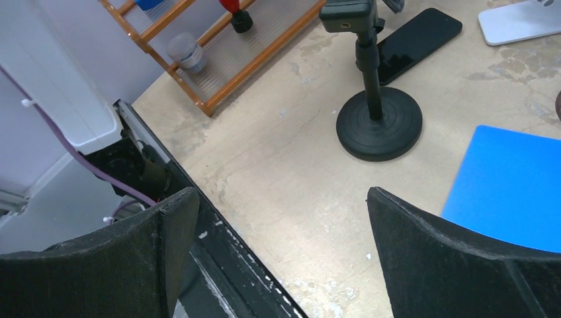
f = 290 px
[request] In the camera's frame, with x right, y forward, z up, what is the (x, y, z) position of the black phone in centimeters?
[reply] (22.0, 42.4, 20.2)
